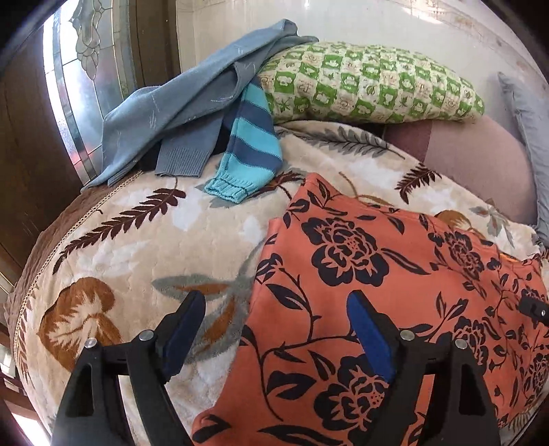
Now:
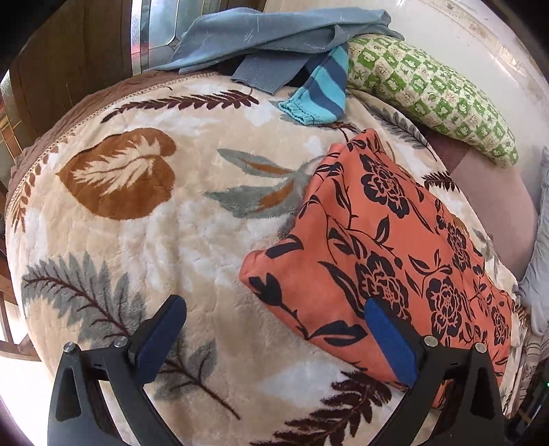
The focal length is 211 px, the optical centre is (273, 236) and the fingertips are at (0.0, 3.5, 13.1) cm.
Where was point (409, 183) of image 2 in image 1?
[380, 219]
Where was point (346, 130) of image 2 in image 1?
[287, 185]
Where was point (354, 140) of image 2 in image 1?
[292, 205]
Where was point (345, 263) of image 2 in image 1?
[298, 410]
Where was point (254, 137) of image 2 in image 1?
[185, 249]
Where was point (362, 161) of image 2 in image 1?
[306, 233]
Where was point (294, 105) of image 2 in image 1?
[221, 182]
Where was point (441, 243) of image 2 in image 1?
[442, 278]
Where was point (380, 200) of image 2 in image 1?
[344, 278]
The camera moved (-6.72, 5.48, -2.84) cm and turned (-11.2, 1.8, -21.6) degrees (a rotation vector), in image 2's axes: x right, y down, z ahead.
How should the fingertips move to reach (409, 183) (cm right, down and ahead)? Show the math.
In image 1: (380, 219)
Lens distortion: too large to triangulate
Depth ≈ 22.5 cm
Right of the camera ≈ 17.6 cm
Down from the camera ≈ -6.8 cm
From the fingertips = (right, down, depth) - fingertips = (17.6, -6.8, 22.5) - (0.0, 3.5, 13.1) = (17.6, -10.3, 9.4) cm
Between the fingers? no
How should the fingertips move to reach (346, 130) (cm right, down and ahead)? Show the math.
In image 1: (287, 185)
Lens distortion: too large to triangulate
Depth ≈ 27.5 cm
Right of the camera ≈ 10.9 cm
Down from the camera ≈ -15.8 cm
From the fingertips = (right, down, depth) - fingertips = (10.9, -15.8, 27.5) - (0.0, 3.5, 13.1) = (10.9, -19.3, 14.4) cm
Between the fingers? no
